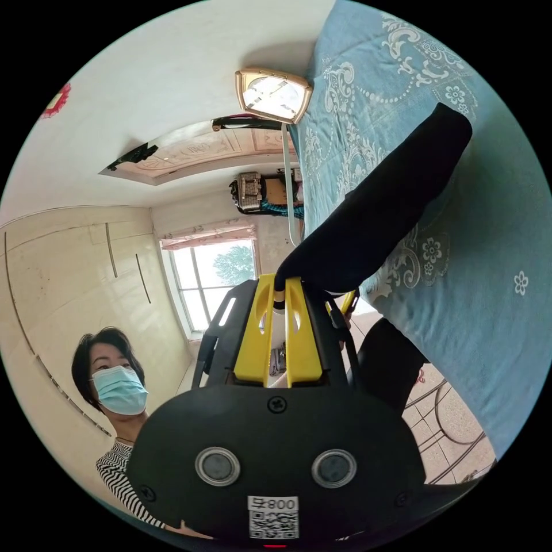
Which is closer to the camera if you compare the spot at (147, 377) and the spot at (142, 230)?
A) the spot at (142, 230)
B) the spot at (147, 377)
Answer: B
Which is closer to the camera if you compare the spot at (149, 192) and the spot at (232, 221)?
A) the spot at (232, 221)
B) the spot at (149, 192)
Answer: B
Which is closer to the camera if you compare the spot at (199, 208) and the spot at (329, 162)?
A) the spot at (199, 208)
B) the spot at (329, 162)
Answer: B
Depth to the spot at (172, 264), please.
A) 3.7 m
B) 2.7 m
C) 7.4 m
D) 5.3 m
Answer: A
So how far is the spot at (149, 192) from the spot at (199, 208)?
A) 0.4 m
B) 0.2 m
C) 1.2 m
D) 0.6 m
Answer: C
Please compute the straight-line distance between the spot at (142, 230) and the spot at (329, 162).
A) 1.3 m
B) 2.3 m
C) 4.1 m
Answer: C
